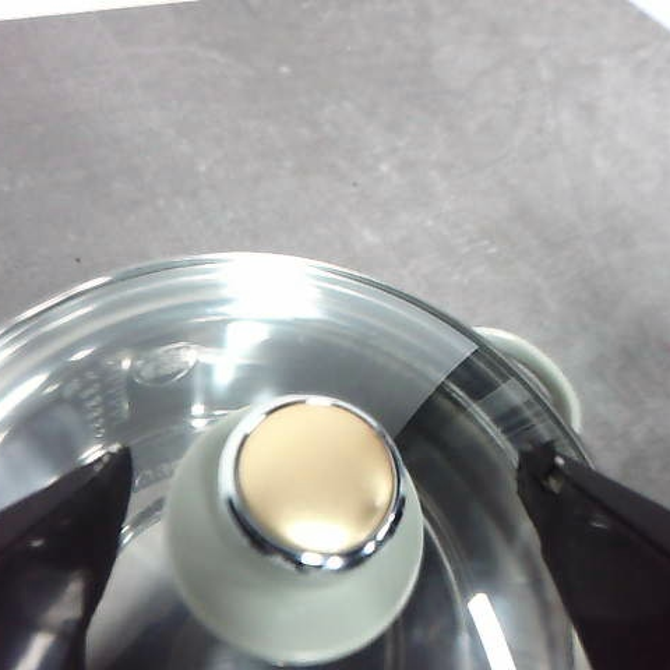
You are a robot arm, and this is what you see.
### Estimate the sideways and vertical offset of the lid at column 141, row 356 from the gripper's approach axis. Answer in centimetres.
Left 7.1 centimetres, down 2.1 centimetres.

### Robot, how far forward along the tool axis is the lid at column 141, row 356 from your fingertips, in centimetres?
Around 11.0 centimetres.

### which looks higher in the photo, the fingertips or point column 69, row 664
The fingertips.

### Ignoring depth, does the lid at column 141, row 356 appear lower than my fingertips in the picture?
No.

